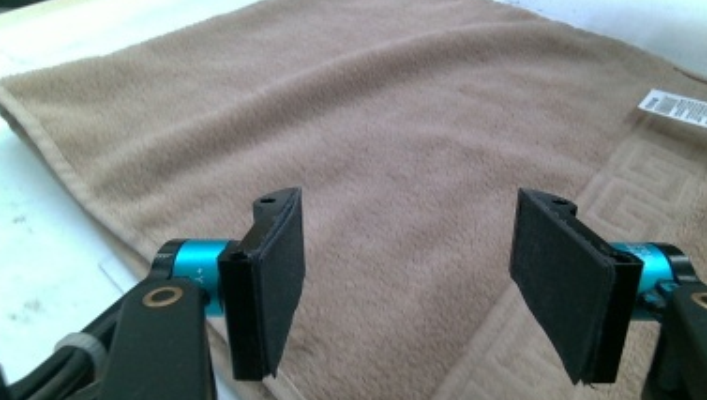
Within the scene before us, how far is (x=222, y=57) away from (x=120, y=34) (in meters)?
0.103

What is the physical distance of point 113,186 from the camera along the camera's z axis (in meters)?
0.211

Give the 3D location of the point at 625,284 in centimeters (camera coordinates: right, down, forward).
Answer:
(4.6, 1.4, 6.7)

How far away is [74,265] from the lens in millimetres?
186

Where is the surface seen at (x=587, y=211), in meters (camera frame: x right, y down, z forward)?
(0.123, 0.006, 0.208)

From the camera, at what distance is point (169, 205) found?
0.208 meters

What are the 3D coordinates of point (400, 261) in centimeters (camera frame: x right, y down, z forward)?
(2.2, 2.9, 18.9)

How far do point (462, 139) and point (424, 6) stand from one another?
0.170 meters

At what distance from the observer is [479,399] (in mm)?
149

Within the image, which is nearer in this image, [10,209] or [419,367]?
[419,367]

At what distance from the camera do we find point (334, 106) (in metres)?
0.260

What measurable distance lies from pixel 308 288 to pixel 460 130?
0.139m

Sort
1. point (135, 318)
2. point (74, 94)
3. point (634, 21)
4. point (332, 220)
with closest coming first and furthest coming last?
point (135, 318) < point (332, 220) < point (74, 94) < point (634, 21)

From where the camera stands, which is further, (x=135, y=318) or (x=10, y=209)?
(x=10, y=209)

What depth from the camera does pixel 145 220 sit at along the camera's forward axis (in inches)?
7.92

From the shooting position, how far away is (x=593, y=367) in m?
0.071

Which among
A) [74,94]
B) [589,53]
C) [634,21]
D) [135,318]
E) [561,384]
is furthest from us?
[634,21]

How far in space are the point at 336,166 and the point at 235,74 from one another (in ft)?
0.360

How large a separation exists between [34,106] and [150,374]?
0.785 feet

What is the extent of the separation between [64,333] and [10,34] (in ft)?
0.928

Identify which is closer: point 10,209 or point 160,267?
point 160,267

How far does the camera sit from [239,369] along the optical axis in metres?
0.076

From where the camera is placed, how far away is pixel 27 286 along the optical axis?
17.9cm
